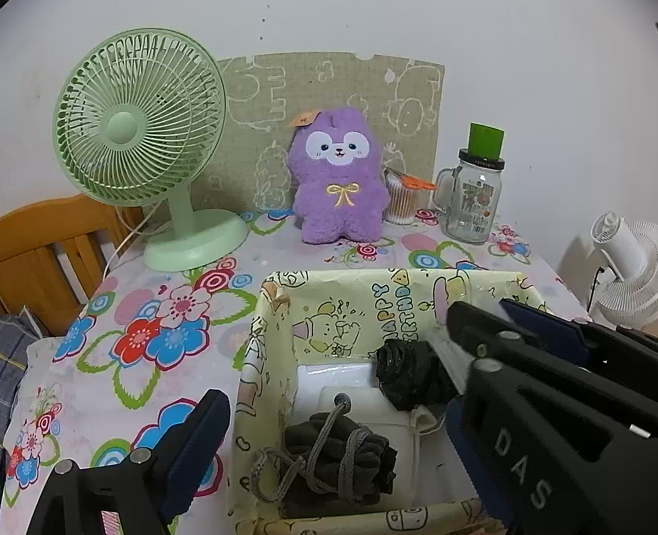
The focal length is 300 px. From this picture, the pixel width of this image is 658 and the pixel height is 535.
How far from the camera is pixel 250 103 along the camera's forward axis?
1.454 feet

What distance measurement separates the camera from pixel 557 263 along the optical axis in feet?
2.15

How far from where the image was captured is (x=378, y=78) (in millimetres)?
433

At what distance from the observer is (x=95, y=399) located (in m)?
0.21

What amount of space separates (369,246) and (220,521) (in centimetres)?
37.3

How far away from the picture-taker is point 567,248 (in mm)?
631

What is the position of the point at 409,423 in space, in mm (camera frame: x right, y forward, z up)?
(53, 173, -100)

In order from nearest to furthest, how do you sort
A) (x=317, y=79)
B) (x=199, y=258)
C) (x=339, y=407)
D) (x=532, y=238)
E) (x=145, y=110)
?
(x=339, y=407) → (x=145, y=110) → (x=199, y=258) → (x=317, y=79) → (x=532, y=238)

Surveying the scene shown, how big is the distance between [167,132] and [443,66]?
44.4cm

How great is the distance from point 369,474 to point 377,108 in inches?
20.06

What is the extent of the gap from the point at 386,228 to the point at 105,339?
430mm

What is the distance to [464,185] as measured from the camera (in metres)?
0.41

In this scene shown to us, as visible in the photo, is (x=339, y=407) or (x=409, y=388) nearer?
(x=339, y=407)

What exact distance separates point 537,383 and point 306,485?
11.8cm

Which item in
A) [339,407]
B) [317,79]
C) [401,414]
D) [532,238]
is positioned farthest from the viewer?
[532,238]

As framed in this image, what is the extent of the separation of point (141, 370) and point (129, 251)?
11.18 inches

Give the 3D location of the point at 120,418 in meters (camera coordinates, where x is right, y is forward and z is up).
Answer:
(-0.187, 0.196, -0.124)

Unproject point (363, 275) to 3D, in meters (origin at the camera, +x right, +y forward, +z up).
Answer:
(0.022, 0.196, -0.005)

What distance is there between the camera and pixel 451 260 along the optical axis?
0.40 meters

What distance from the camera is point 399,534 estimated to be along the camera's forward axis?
2.80 inches

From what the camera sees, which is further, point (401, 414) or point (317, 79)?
point (317, 79)

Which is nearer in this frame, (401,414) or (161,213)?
(401,414)

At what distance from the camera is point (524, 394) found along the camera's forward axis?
0.06m
